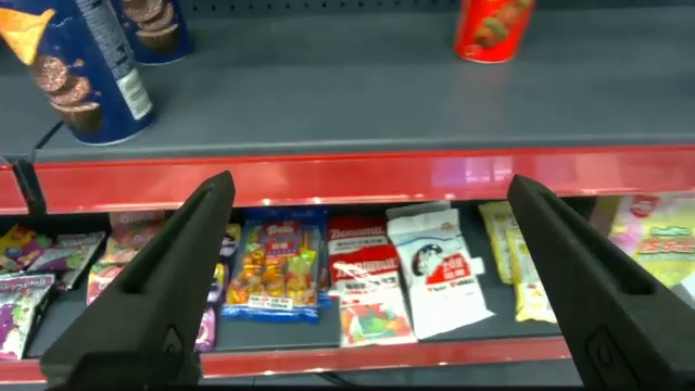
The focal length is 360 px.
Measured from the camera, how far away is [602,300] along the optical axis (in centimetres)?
8.0

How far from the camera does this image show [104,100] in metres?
0.261

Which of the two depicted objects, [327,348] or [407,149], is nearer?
[407,149]

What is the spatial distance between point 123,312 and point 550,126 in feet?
1.035

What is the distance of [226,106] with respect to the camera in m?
0.319

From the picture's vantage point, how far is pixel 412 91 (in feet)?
1.095

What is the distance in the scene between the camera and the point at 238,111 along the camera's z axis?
0.312 m

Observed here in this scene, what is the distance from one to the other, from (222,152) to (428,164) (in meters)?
0.160

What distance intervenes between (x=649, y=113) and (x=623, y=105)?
2.0 centimetres

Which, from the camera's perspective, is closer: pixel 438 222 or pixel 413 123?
pixel 413 123

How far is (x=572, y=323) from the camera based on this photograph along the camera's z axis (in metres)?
0.093

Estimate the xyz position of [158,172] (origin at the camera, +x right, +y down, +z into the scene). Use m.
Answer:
(-0.144, -0.021, 0.272)

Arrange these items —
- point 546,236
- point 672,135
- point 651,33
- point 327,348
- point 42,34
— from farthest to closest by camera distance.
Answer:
point 327,348 → point 651,33 → point 672,135 → point 42,34 → point 546,236

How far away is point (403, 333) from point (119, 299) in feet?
1.832

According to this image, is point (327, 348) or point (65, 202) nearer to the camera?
point (65, 202)

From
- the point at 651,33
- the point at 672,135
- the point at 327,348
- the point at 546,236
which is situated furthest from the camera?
the point at 327,348

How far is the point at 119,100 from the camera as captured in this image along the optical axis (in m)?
0.268

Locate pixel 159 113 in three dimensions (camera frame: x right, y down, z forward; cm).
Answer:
(-16.5, -7.6, 31.2)

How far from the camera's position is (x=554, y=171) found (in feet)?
0.924

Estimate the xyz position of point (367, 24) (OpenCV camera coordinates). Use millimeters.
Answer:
(27, -222, 448)

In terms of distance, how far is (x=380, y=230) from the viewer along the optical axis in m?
0.691

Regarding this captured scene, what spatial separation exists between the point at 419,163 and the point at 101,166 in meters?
0.245

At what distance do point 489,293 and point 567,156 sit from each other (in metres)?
0.415
